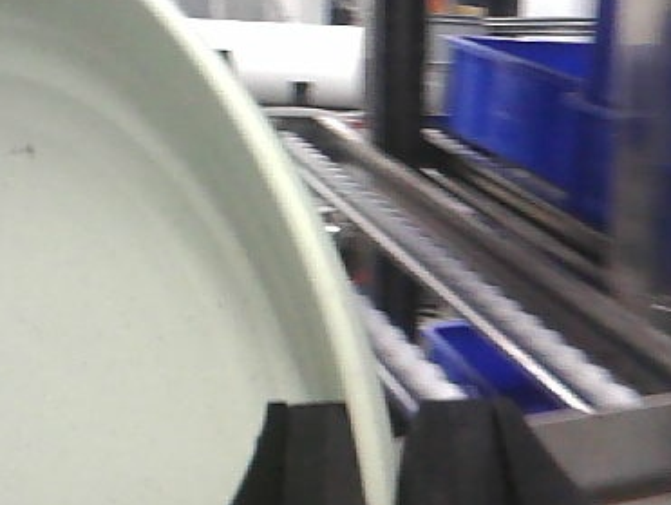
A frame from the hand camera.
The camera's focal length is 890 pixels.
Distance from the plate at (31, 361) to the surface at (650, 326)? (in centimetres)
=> 71.5
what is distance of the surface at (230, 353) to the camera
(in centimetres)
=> 15.0
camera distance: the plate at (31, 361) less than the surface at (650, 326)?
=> yes
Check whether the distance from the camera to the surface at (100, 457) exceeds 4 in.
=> yes
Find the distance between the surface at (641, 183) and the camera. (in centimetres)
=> 77.1
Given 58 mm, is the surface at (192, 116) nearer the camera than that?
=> no
